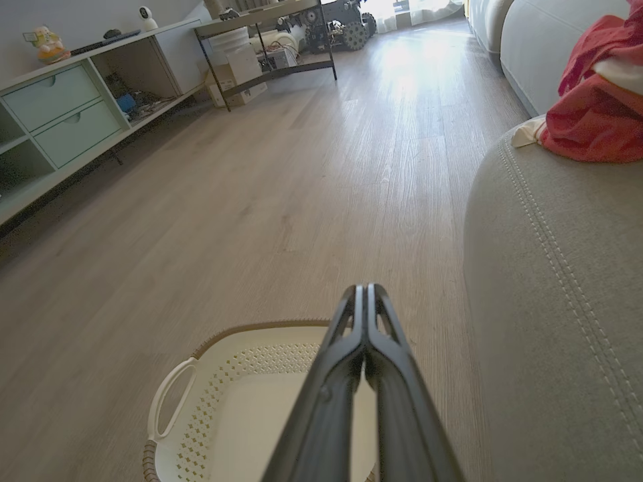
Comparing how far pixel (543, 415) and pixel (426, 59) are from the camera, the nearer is pixel (543, 415).
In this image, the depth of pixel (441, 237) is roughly 788 mm.
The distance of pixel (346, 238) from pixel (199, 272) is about 415 mm.
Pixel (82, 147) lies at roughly 1570 mm from the camera.
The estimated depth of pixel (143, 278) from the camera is 1024 mm.
